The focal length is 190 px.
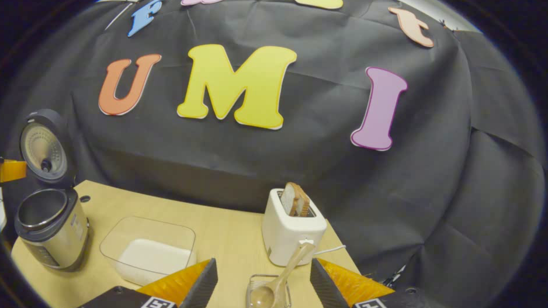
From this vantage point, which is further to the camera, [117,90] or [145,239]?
[117,90]

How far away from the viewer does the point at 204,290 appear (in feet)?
0.28

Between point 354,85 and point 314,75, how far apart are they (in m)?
0.14

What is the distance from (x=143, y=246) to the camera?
364 mm

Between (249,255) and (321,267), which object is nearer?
(321,267)

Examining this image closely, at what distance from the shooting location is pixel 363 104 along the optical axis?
1.952 feet

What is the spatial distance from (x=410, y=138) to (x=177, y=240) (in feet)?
2.77

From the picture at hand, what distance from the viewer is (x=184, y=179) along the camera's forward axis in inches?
26.04

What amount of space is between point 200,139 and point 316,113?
1.302 feet

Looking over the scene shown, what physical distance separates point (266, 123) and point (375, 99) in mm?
389

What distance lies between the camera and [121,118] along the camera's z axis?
0.61 metres

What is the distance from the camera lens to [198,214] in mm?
625

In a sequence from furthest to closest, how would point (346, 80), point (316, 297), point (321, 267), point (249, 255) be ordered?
point (346, 80) > point (249, 255) > point (316, 297) > point (321, 267)

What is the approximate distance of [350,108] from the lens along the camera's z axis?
1.977 ft

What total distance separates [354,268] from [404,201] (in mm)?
385

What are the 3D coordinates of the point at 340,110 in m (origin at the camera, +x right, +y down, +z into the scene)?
(0.218, -0.173, 0.605)

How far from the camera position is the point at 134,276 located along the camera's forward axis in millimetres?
223

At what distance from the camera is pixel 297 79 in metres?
0.59

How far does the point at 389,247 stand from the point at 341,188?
0.44 metres

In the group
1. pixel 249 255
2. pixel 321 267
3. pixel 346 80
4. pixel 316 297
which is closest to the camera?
pixel 321 267

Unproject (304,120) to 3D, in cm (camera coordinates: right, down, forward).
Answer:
(9.7, -12.6, 61.5)

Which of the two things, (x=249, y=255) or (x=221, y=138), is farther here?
(x=221, y=138)

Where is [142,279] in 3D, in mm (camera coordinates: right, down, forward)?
(-254, 254, 225)
